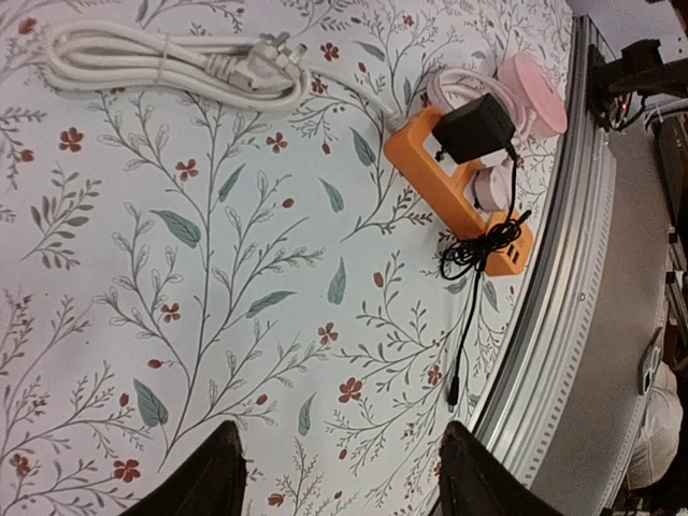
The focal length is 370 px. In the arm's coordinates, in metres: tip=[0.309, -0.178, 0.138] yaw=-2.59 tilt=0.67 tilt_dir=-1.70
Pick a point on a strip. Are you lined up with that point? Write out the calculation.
Strip: pixel (457, 195)
Spot straight below the gripper: (242, 350)
Offset right in the picture ≈ 0.149 m
Offset up in the picture ≈ 0.107 m
Picture right, in the arm's axes = (cos(yaw), sin(yaw)) = (cos(-2.59), sin(-2.59)) = (-0.852, -0.524)
Picture up, in the arm's axes = (-sin(yaw), cos(yaw)) = (0.524, -0.852)
Move = offset right * picture right + offset up * picture up = 0.149 * (-0.852, -0.524) + 0.107 * (0.524, -0.852) = (-0.071, -0.169) m
New position = tip + move = (0.309, -0.178) + (-0.071, -0.169) = (0.238, -0.347) m
Length of the move = sqrt((-0.071)^2 + (-0.169)^2) = 0.183 m
Lined up (within 0.02 m)? 0.183 >= 0.02, so no
